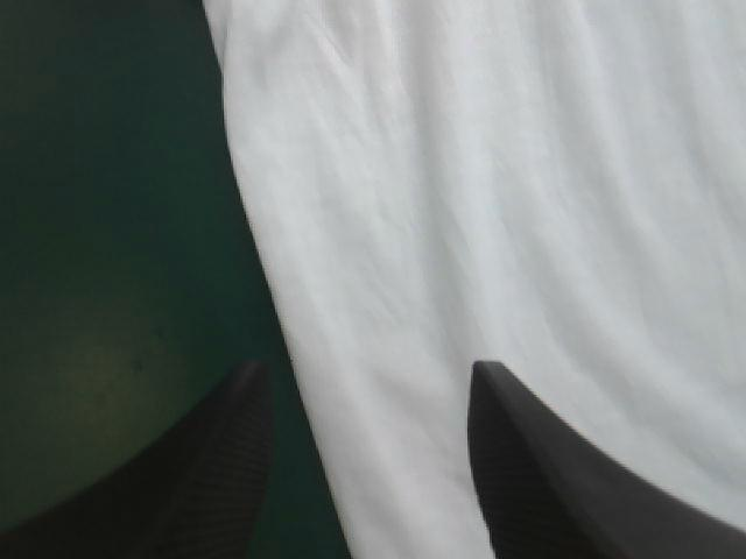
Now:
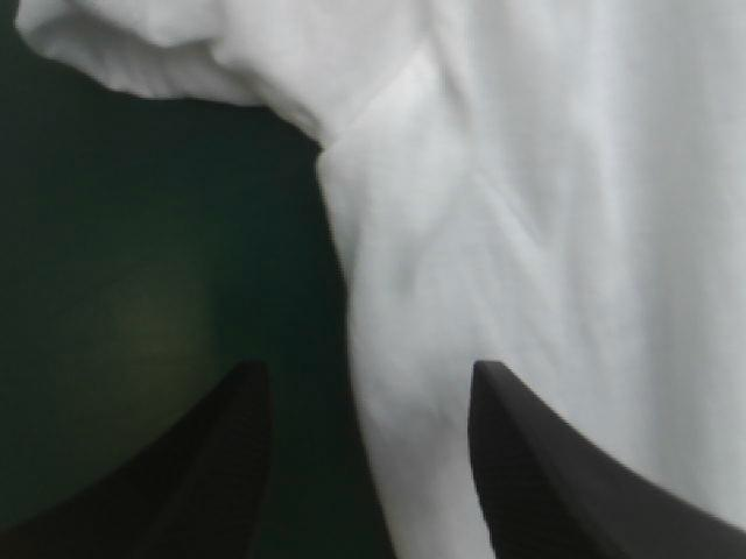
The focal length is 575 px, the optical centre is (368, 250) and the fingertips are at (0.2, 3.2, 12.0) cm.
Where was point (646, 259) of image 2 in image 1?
[411, 73]
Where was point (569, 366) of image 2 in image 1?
[372, 145]
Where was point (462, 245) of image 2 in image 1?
[298, 61]
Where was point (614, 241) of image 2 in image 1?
[391, 58]
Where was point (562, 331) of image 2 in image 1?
[365, 122]
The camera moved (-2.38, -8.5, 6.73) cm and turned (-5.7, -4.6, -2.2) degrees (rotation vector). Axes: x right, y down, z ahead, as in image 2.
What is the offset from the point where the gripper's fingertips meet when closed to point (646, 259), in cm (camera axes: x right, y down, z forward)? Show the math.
In image 1: (411, 73)
Lens distortion: small
With the camera's turn undone = (411, 73) rotated by (5.7, 4.6, 2.2) degrees = (469, 9)
Disparity in y = 9 - 259 = -250 px
Pixels from centre = 9 - 250 = -241 px
Depth = (focal length * move down - pixels from centre * move ahead) / disparity = (575 * (-8.5) - (-241) * 6.73) / (-250) = (-4887.5 - (-1621.93)) / (-250) = -3265.57 / (-250) = 13.1 cm
Right of the camera = (x - centre x) * depth / focal length = (646 - 368) * 13.1 / 575 = 6.3 cm
Down from the camera = (y - centre y) * depth / focal length = (259 - 250) * 13.1 / 575 = 0.2 cm
From the fingertips = (right, down, depth) - fingertips = (6.3, 0.2, 13.1) - (0.2, 3.2, 12.0) = (6.1, -3.0, 1.1) cm
Would closing now pinch that exact spot? no
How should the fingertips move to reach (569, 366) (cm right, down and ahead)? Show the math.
In image 1: (372, 145)
Lens distortion: small
With the camera's turn undone = (372, 145) rotated by (5.7, 4.6, 2.2) degrees = (424, 85)
Disparity in y = 85 - 366 = -281 px
Pixels from centre = 85 - 250 = -165 px
Depth = (focal length * move down - pixels from centre * move ahead) / disparity = (575 * (-8.5) - (-165) * 6.73) / (-281) = (-4887.5 - (-1110.45)) / (-281) = -3777.05 / (-281) = 13.4 cm
Right of the camera = (x - centre x) * depth / focal length = (569 - 368) * 13.4 / 575 = 4.7 cm
Down from the camera = (y - centre y) * depth / focal length = (366 - 250) * 13.4 / 575 = 2.7 cm
From the fingertips = (right, down, depth) - fingertips = (4.7, 2.7, 13.4) - (0.2, 3.2, 12.0) = (4.5, -0.5, 1.4) cm
Would closing now pinch that exact spot? no
